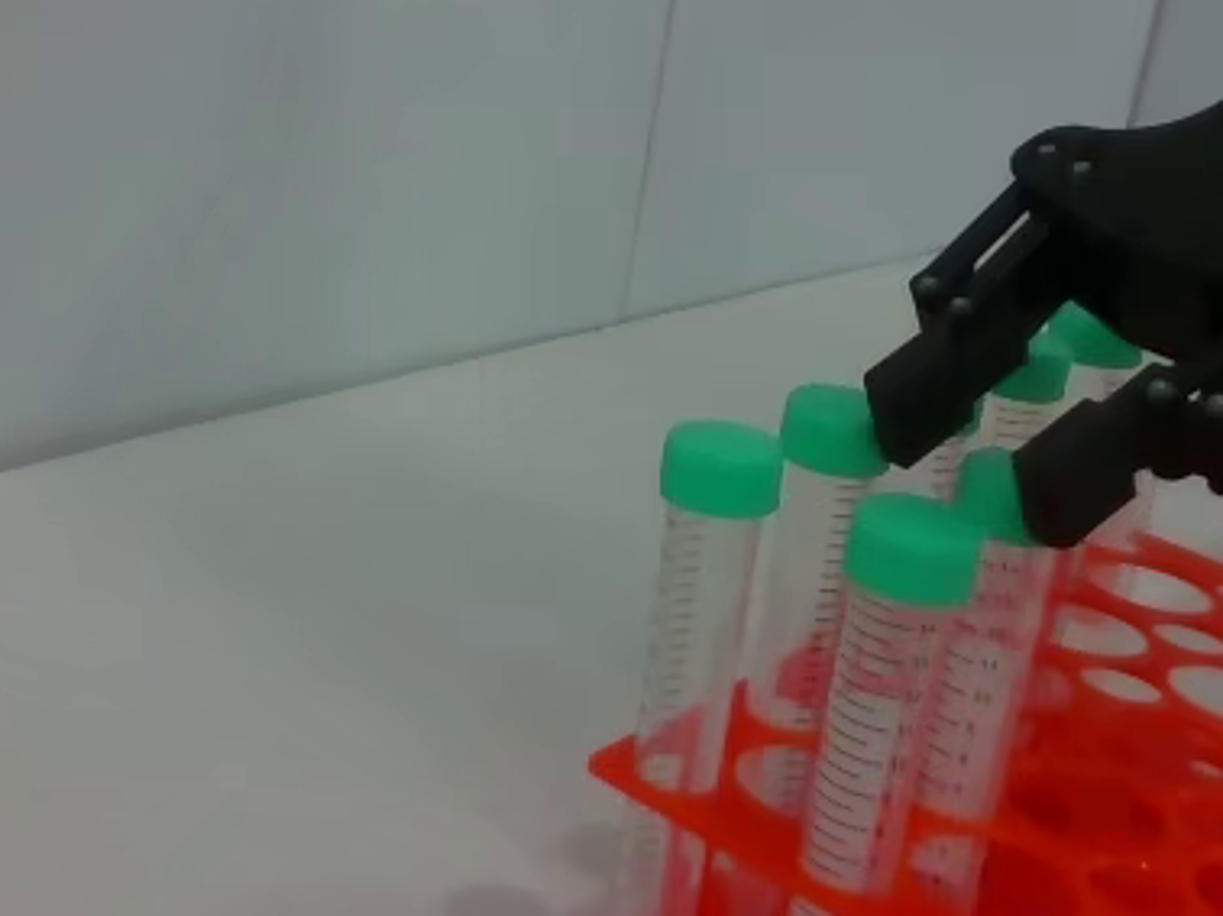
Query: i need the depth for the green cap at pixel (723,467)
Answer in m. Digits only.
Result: 0.337
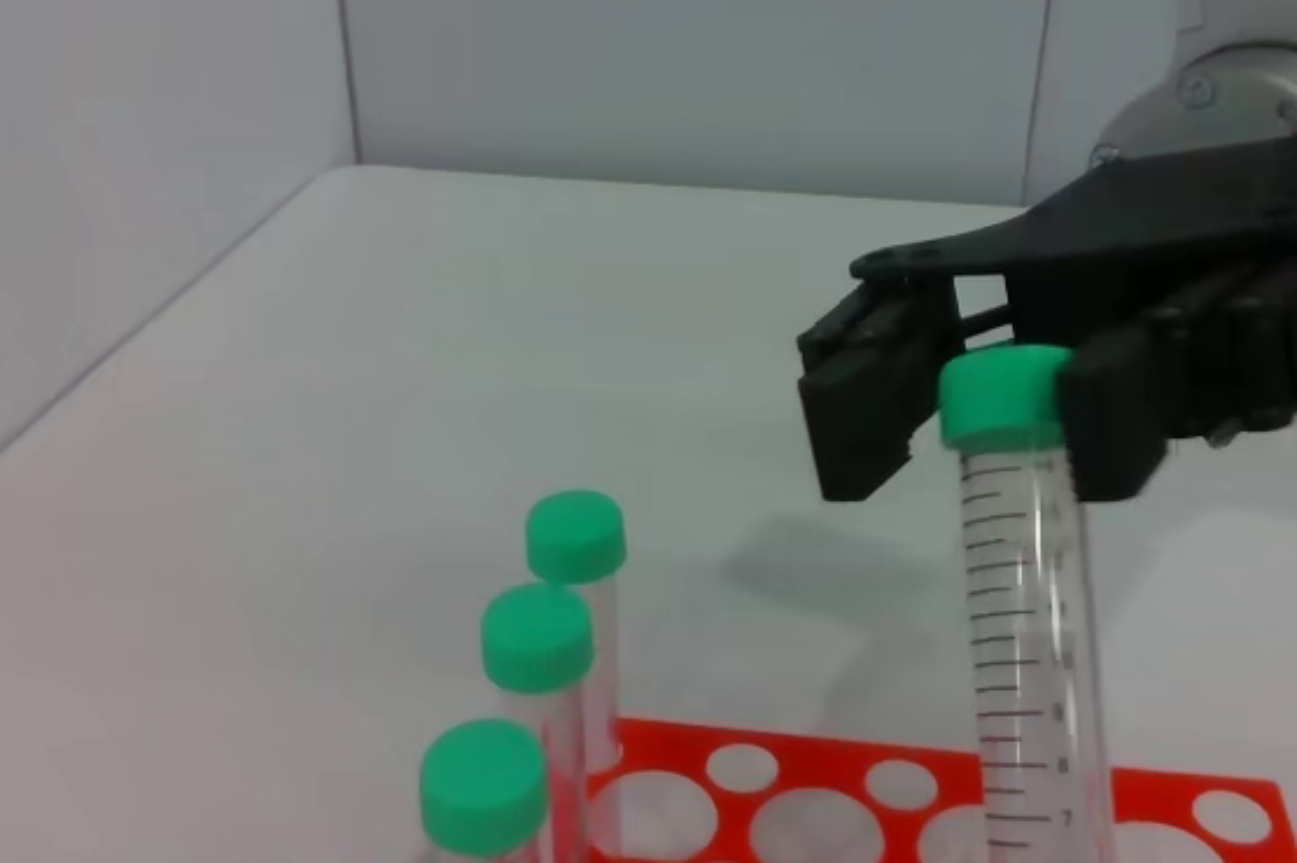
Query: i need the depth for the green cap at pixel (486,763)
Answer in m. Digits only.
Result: 0.231
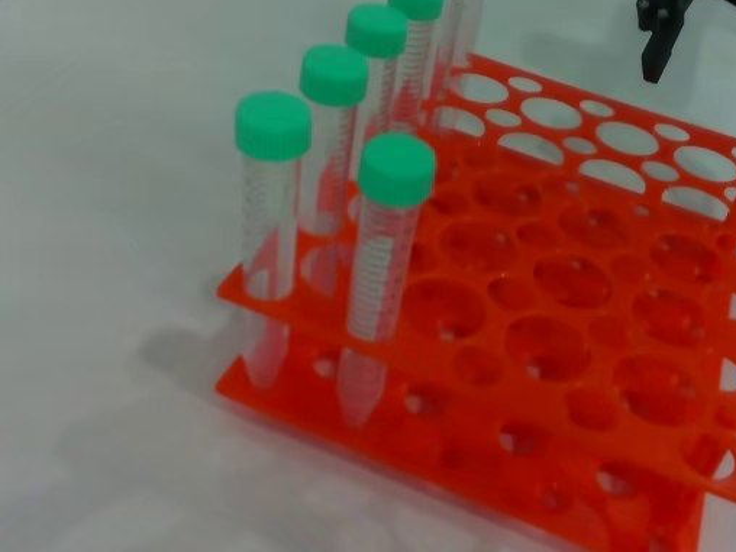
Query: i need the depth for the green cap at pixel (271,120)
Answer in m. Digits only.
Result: 0.242
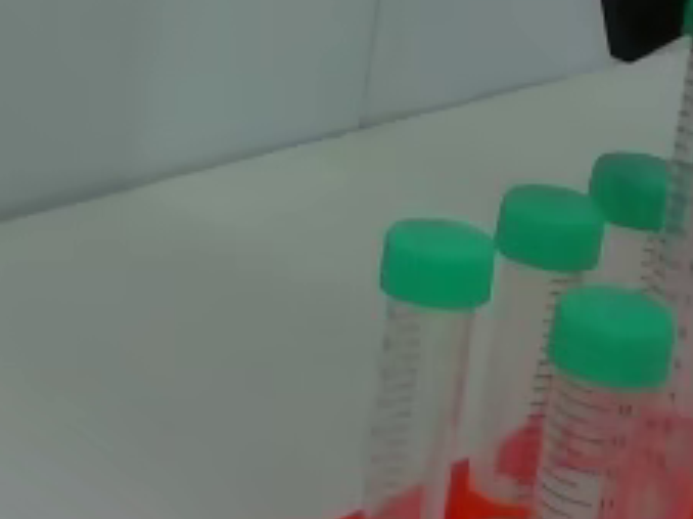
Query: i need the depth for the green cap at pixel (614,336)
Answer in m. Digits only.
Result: 0.323
